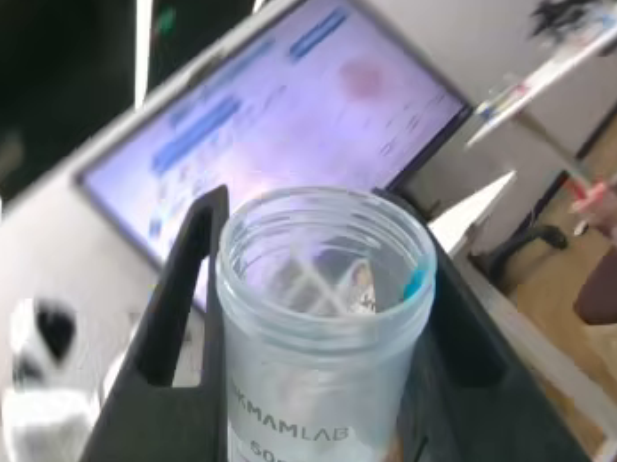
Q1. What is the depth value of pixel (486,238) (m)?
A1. 3.553

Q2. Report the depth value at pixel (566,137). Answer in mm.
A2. 3940

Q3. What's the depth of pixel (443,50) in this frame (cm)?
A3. 353.5

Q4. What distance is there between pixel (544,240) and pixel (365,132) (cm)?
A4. 105.2

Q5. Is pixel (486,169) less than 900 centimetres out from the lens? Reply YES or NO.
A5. YES

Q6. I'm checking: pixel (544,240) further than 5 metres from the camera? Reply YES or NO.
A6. NO

